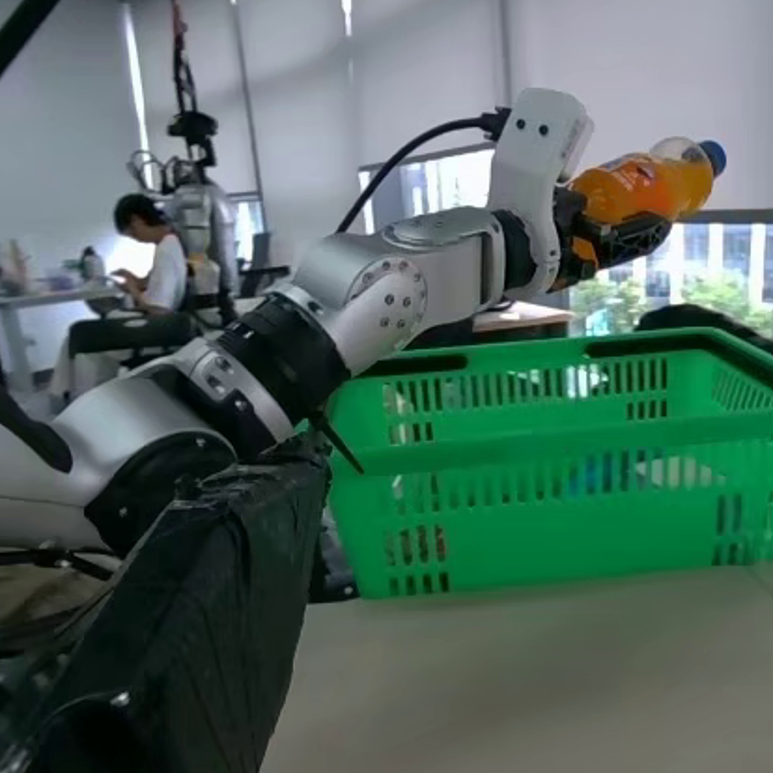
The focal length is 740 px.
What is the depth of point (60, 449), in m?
0.29
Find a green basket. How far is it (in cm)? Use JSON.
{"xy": [505, 499], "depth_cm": 52.4}
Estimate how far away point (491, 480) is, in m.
0.51
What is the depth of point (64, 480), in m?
0.29
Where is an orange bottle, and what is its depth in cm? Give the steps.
Pixel: (665, 182)
Edge pixels: (640, 153), (666, 217)
Apparent span = sqrt((666 - 640)**2 + (217 - 153)**2) = 69 px
True span ~ 4.4 cm
Distance = focal length * true span / apparent span = 740 * 4.4 / 69 = 47.2 cm
